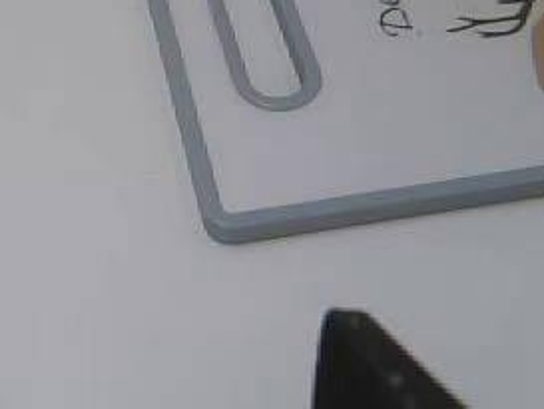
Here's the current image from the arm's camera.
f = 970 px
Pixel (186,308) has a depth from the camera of 383 mm.
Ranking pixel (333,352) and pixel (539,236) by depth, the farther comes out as pixel (539,236).
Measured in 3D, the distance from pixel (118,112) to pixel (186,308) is 103 mm.
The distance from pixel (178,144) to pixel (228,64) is 48 mm.
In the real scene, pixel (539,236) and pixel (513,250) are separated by 13 mm, point to point.
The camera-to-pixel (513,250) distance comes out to 410 mm.
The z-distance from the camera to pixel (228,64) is 448 mm.
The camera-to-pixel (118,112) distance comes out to 436 mm.
